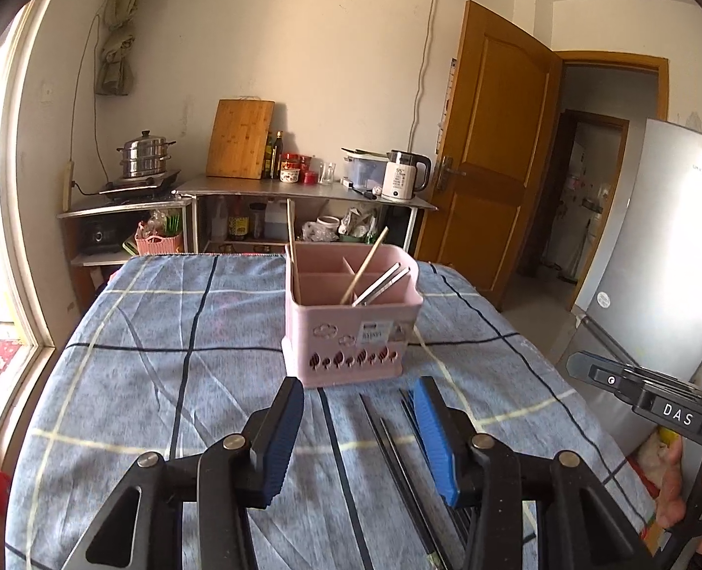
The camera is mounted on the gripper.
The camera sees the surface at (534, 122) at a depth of 1374 mm.
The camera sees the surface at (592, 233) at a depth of 2940 mm.
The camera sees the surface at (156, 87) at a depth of 1136 mm.
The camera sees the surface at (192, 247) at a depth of 1215 mm.
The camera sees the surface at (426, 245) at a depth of 1622 mm.
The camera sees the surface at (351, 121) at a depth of 1537 mm.
